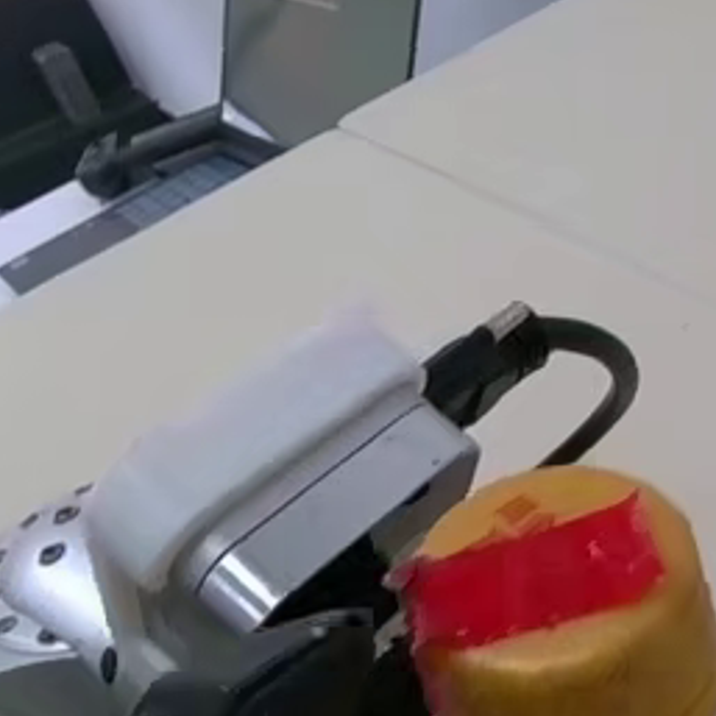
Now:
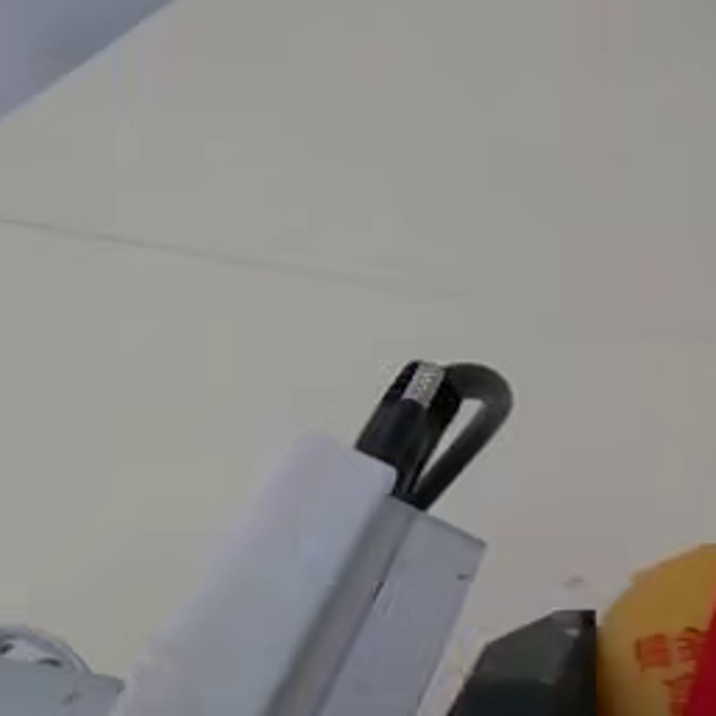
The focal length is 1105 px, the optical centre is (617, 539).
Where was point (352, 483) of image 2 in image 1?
moved
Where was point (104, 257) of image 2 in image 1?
[485, 211]
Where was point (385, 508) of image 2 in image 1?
moved
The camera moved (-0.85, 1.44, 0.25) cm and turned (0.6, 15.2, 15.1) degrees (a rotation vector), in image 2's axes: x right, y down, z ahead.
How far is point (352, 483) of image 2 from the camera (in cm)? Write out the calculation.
Match in image 1: it moved, so can't triangulate
Depth ~ 12.7 cm
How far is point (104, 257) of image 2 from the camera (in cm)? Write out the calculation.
Match in image 1: (485, 211)
Lens distortion: small
Corrected for the turn = (485, 211) rotated by (-0.6, -15.2, -15.1) degrees = (85, 287)
Disparity in y = 287 - 257 = 30 px
Pixels from centre = 287 - 539 = -252 px
Depth = (focal length * move down - pixels from centre * move ahead) / disparity = (1105 * 1.44 - (-252) * 0.25) / 30 = (1591.2 - (-63)) / 30 = 1654.2 / 30 = 55.1 cm
